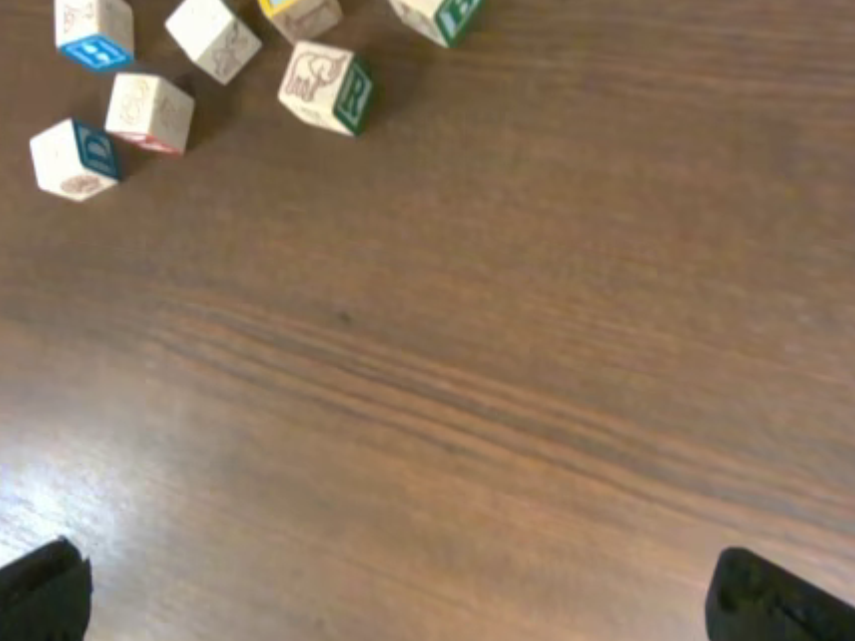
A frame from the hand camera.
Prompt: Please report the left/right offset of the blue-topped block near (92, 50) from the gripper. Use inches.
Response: left 6.8 inches

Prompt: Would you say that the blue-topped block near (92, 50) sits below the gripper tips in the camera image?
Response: no

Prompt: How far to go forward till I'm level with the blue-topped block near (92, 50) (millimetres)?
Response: roughly 325 millimetres

